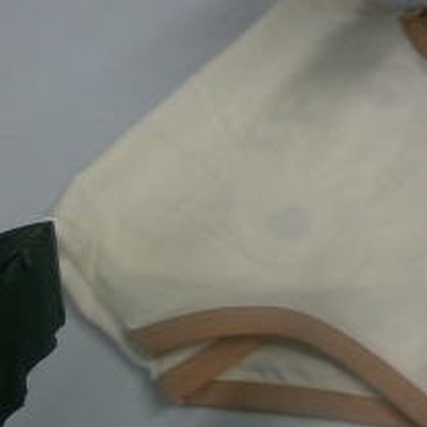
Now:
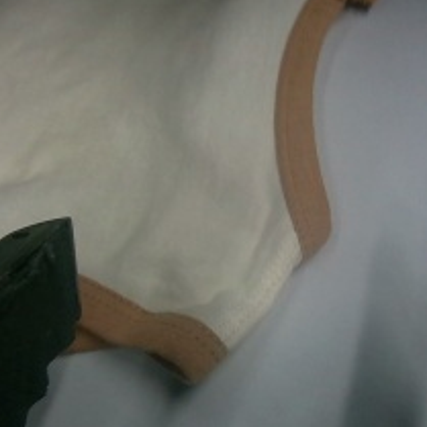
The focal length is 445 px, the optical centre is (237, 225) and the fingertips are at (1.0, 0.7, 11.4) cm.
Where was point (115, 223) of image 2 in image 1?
[423, 342]
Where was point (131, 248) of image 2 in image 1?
out of view
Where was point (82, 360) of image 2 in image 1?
out of view
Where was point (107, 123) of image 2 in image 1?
[415, 261]
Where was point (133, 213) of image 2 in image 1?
out of view
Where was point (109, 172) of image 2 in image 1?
[418, 301]
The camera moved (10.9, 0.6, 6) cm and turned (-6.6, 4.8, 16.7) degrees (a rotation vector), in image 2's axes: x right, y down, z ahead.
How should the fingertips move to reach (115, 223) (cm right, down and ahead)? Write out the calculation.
In image 1: (423, 342)
Lens distortion: small
With the camera's turn undone = (423, 342) rotated by (6.6, -4.8, -16.7) degrees = (395, 237)
Disparity in x = 395 - 115 = 280 px
Pixels from centre = 395 - 237 = 158 px
Depth = (focal length * move right - pixels from centre * move ahead) / disparity = (445 * 10.9 - 158 * 6) / 280 = (4850.5 - 948) / 280 = 3902.5 / 280 = 13.9 cm
Right of the camera = (x - centre x) * depth / focal length = (115 - 237) * 13.9 / 445 = -3.8 cm
Down from the camera = (y - centre y) * depth / focal length = (223 - 225) * 13.9 / 445 = -0.1 cm
From the fingertips = (right, down, depth) - fingertips = (-3.8, -0.1, 13.9) - (1.0, 0.7, 11.4) = (-4.8, -0.8, 2.5) cm
Between the fingers? no
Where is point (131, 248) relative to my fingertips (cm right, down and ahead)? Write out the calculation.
In image 1: out of view, so can't triangulate
Depth: about 13.3 cm
Right of the camera = (x - centre x) * depth / focal length = (131 - 237) * 13.3 / 445 = -3.2 cm
Down from the camera = (y - centre y) * depth / focal length = (248 - 225) * 13.3 / 445 = 0.7 cm
From the fingertips = (right, down, depth) - fingertips = (-3.2, 0.7, 13.3) - (1.0, 0.7, 11.4) = (-4.2, 0.0, 1.9) cm
Between the fingers? no
